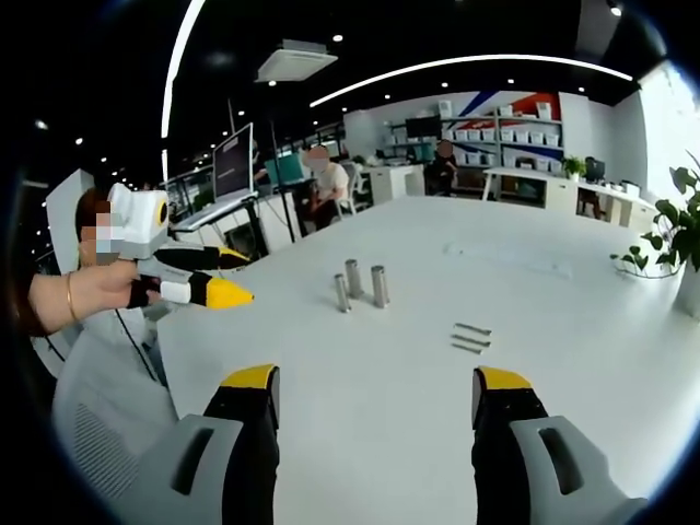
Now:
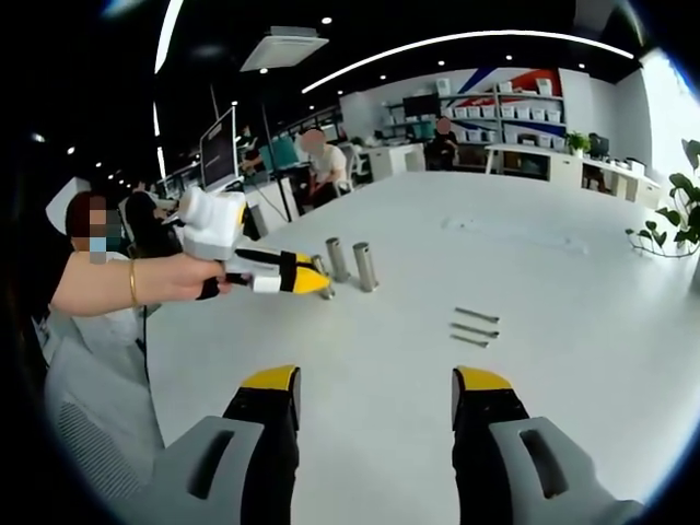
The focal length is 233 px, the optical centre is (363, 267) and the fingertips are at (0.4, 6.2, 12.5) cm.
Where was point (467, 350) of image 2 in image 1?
[465, 356]
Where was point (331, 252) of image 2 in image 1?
[350, 271]
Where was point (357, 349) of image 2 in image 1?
[373, 355]
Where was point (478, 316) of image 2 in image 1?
[474, 329]
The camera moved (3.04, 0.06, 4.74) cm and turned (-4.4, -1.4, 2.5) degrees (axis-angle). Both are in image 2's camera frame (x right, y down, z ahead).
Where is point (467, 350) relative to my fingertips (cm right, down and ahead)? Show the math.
In image 1: (465, 356)
Lens distortion: too large to triangulate
Depth ~ 19.9 cm
Right of the camera ~ 10.0 cm
Down from the camera ~ 8.1 cm
From the fingertips = (right, down, depth) - fingertips = (10.0, 8.1, 19.9) - (0.4, 6.2, 12.5) = (9.6, 1.9, 7.4) cm
Would closing now pinch that exact spot? no
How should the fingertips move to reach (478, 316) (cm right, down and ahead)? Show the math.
In image 1: (474, 329)
Lens distortion: too large to triangulate
Depth ~ 23.2 cm
Right of the camera ~ 12.7 cm
Down from the camera ~ 5.5 cm
From the fingertips = (right, down, depth) - fingertips = (12.7, 5.5, 23.2) - (0.4, 6.2, 12.5) = (12.3, -0.7, 10.7) cm
Would closing now pinch that exact spot? no
